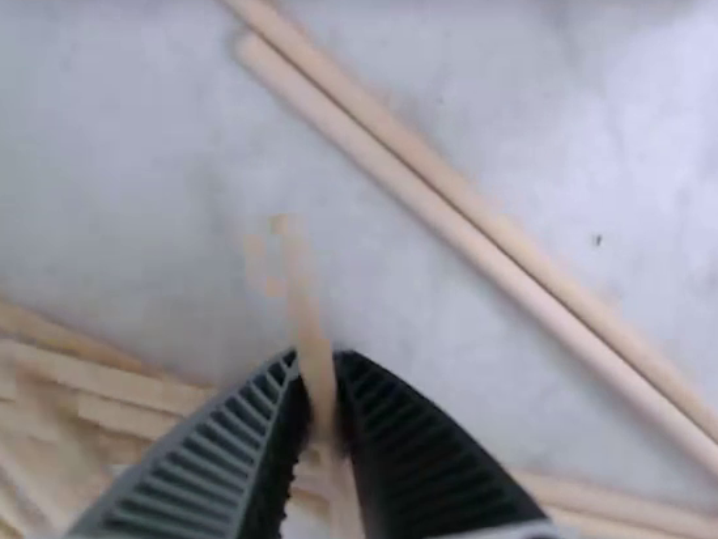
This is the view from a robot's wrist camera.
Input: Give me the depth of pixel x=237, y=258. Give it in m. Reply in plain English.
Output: In camera coordinates, pixel x=237, y=258 has a depth of 0.125m.
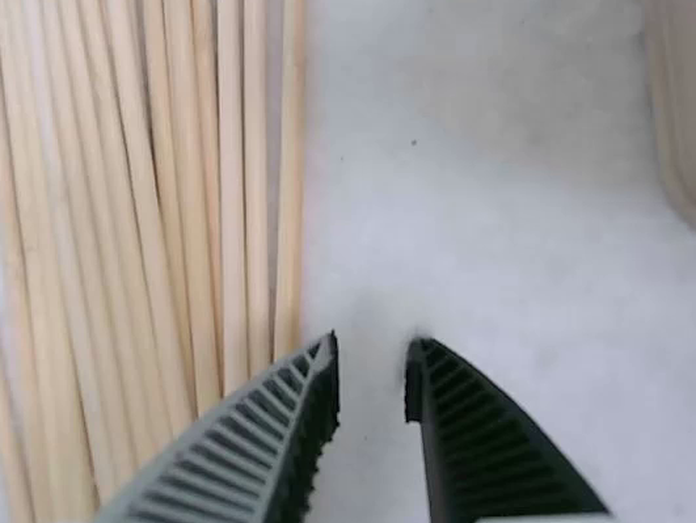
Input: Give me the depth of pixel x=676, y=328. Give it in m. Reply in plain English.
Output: In camera coordinates, pixel x=676, y=328 has a depth of 0.134m.
